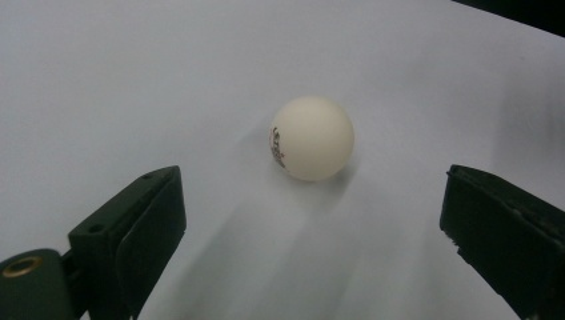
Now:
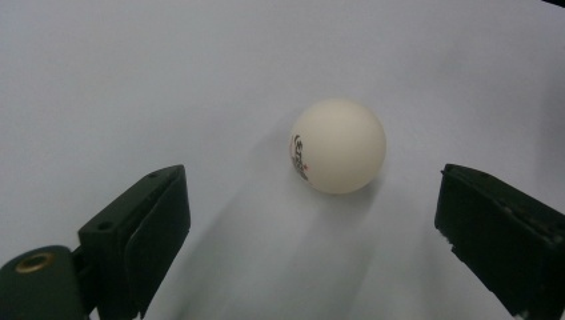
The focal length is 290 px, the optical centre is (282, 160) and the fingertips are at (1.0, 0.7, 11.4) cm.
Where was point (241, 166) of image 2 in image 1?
[227, 160]
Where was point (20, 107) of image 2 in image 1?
[21, 109]
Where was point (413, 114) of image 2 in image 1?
[384, 114]
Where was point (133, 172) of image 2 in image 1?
[130, 173]
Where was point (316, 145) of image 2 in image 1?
[292, 137]
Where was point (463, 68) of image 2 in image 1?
[430, 75]
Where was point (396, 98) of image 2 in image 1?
[369, 100]
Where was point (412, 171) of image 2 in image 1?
[382, 164]
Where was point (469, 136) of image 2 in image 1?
[435, 134]
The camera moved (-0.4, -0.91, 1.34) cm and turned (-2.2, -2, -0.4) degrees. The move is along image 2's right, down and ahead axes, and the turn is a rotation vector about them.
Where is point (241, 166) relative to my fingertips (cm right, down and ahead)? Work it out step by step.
Same point in image 1: (227, 160)
Lens distortion: small
With the camera's turn undone = (227, 160) rotated by (2.2, 2, 0.4) degrees = (237, 149)
Disparity in y = 149 - 166 = -17 px
Pixels from centre = 149 - 160 = -11 px
Depth = (focal length * move down - pixels from centre * move ahead) / disparity = (290 * (-0.91) - (-11) * 1.34) / (-17) = (-263.9 - (-14.74)) / (-17) = -249.16 / (-17) = 14.7 cm
Right of the camera = (x - centre x) * depth / focal length = (241 - 282) * 14.7 / 290 = -2.1 cm
Down from the camera = (y - centre y) * depth / focal length = (166 - 160) * 14.7 / 290 = 0.3 cm
Offset = (right, down, depth) - fingertips = (-2.1, 0.3, 14.7) - (1.0, 0.7, 11.4) = (-3.1, -0.4, 3.3) cm
If I closed now, would that point be between the fingertips? no
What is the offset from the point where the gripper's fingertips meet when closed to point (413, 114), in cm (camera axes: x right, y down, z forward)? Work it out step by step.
Same point in image 1: (384, 114)
Lens distortion: small
With the camera's turn undone = (384, 114) rotated by (2.2, 2, 0.4) degrees = (397, 103)
Disparity in x = 397 - 413 = -16 px
Pixels from centre = 397 - 282 = 115 px
Depth = (focal length * move right - pixels from centre * move ahead) / disparity = (290 * (-0.4) - 115 * 1.34) / (-16) = (-116 - 154.1) / (-16) = -270.1 / (-16) = 16.9 cm
Right of the camera = (x - centre x) * depth / focal length = (413 - 282) * 16.9 / 290 = 7.6 cm
Down from the camera = (y - centre y) * depth / focal length = (114 - 160) * 16.9 / 290 = -2.7 cm
Offset = (right, down, depth) - fingertips = (7.6, -2.7, 16.9) - (1.0, 0.7, 11.4) = (6.6, -3.4, 5.5) cm
If I closed now, would that point be between the fingertips? no
